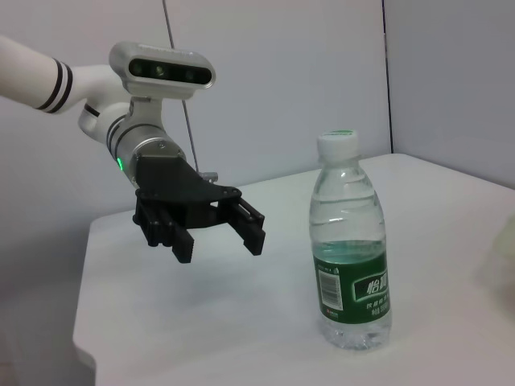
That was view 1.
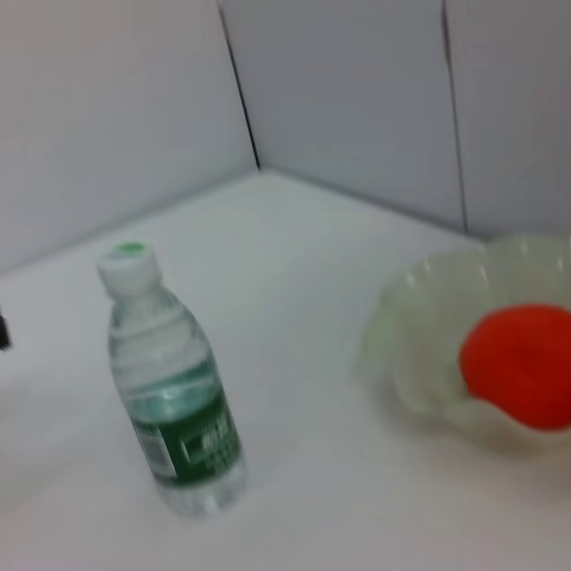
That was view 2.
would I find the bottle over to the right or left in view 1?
Right.
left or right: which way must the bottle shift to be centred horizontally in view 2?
Right.
